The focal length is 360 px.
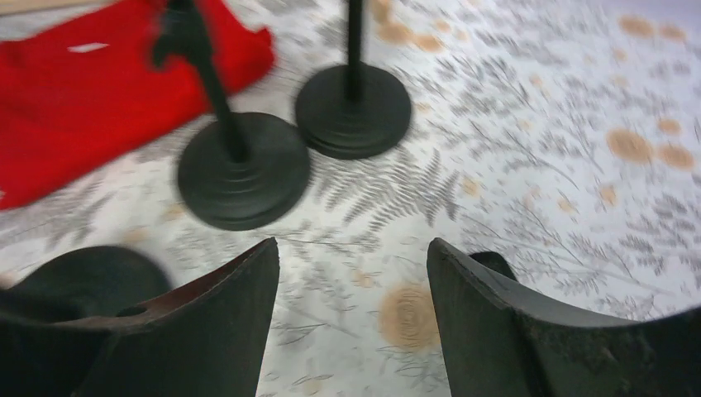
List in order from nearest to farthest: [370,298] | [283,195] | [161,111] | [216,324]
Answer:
[216,324] → [370,298] → [283,195] → [161,111]

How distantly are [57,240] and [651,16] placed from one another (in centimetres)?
66.0

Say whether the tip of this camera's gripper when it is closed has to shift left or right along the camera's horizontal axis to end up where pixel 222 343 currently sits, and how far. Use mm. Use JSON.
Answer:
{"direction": "left", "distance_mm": 32}

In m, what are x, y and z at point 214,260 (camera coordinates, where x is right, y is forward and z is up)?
(-0.101, 0.260, -0.042)

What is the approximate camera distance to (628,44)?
0.404m

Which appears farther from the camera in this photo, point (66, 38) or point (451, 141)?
point (66, 38)

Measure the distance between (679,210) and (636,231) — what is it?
0.154 ft

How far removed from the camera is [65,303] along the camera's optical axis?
221 mm

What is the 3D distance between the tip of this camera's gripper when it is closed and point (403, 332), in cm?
11.6

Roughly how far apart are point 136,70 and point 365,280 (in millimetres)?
283

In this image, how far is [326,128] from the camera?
1.009 ft

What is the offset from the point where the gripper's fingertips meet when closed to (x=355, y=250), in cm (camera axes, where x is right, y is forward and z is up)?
(0.2, 11.7, -1.7)

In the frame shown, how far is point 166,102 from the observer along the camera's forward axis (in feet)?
1.010

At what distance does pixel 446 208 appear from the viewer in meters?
0.287

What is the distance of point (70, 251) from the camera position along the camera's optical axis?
0.854 feet

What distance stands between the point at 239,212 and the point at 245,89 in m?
0.148

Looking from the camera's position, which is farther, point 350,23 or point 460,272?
point 350,23

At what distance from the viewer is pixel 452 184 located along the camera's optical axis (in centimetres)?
29.8

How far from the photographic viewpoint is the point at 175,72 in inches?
12.64

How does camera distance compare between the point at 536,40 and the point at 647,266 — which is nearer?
the point at 647,266

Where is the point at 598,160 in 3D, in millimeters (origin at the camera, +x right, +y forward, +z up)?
(218, 316, 38)

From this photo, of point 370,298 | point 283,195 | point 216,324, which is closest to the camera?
point 216,324

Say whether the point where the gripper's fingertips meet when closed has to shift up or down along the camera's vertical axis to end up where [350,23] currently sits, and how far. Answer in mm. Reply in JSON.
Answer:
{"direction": "up", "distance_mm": 146}

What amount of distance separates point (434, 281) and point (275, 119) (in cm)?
22.4

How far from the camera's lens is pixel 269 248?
136mm

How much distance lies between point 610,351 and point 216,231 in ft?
0.866

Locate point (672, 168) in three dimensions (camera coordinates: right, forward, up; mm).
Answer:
(282, 313, 30)
